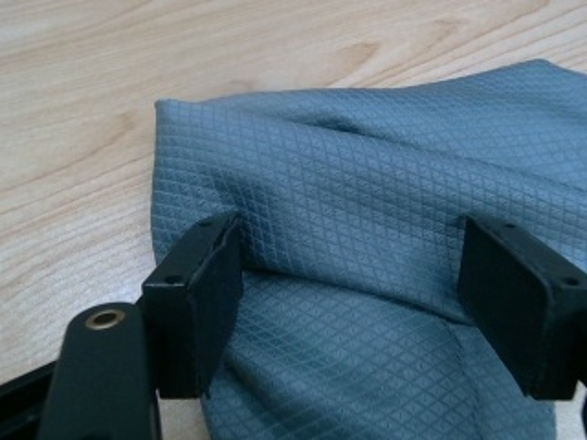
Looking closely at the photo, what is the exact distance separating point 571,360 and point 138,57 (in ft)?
0.522

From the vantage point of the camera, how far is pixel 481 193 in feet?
0.286

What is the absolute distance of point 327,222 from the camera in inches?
3.54

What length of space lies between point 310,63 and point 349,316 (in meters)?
0.101

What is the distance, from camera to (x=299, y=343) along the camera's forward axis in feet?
0.272

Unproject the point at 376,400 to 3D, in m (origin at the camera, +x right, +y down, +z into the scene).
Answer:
(0.016, 0.034, 0.074)

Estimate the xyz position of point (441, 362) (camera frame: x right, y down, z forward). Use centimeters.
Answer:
(3.0, 2.9, 7.9)

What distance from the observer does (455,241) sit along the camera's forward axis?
9.0 centimetres

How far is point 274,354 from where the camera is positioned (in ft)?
0.267

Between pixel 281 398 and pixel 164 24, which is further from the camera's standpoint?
pixel 164 24

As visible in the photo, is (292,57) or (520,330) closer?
(520,330)

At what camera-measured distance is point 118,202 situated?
123 millimetres

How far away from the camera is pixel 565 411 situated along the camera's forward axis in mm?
83

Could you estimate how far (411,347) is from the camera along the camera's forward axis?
0.080 m

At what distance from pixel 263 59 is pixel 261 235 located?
0.279ft

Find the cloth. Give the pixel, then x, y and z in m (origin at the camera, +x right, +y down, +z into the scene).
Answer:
(365,193), at (0.016, -0.006, 0.089)

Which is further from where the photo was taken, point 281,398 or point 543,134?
point 543,134
